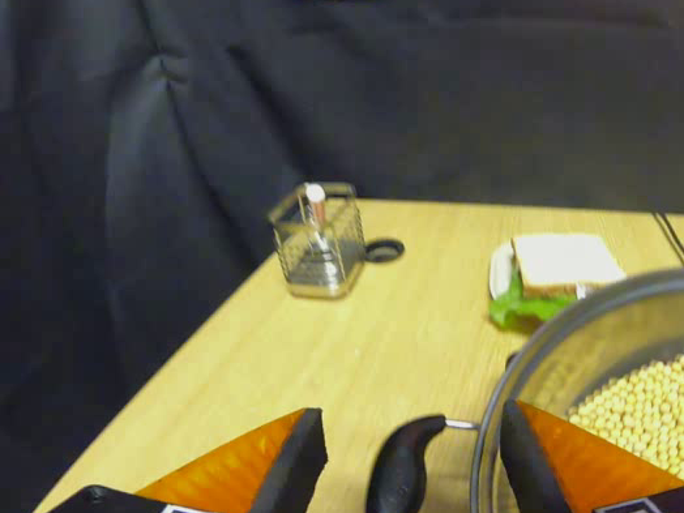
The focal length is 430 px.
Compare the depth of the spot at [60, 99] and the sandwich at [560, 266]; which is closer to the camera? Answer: sandwich at [560, 266]
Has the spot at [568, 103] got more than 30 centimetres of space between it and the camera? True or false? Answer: True
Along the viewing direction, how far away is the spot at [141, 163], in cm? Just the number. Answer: 64.0
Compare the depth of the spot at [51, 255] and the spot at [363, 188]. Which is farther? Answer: spot at [363, 188]
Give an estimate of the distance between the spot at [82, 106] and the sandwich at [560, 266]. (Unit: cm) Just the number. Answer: 71.2
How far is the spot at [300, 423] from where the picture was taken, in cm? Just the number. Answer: 12.9
